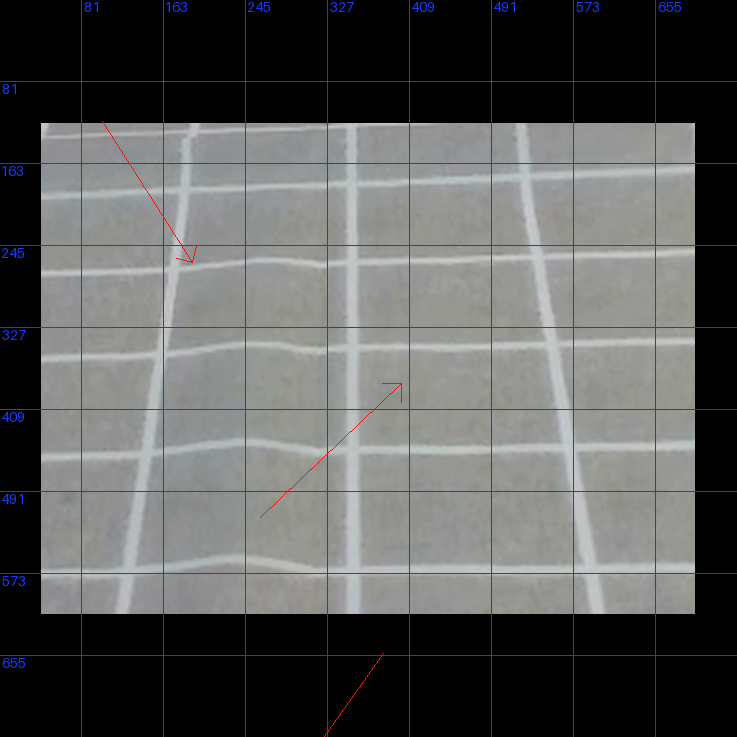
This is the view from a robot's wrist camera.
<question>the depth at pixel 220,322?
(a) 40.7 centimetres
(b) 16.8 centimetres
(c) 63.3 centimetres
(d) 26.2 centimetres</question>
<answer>(a)</answer>
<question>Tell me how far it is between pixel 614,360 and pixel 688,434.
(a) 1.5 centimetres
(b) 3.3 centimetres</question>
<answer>(b)</answer>
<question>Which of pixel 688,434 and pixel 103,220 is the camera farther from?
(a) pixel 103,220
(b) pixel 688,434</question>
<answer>(a)</answer>
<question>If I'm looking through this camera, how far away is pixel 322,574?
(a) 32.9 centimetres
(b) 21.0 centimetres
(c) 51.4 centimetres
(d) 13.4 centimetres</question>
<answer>(a)</answer>
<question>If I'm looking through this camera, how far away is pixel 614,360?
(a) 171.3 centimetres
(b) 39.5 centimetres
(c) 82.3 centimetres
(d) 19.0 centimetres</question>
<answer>(b)</answer>
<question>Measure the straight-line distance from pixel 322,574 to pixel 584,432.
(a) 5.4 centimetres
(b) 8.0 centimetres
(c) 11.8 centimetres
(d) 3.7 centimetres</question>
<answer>(b)</answer>
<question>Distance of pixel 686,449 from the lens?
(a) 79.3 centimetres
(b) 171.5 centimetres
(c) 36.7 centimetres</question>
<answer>(c)</answer>
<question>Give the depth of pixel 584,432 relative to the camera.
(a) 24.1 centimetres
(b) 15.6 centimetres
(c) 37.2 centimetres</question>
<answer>(c)</answer>
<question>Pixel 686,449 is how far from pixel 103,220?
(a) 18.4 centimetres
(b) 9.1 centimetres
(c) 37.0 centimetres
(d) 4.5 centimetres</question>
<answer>(a)</answer>
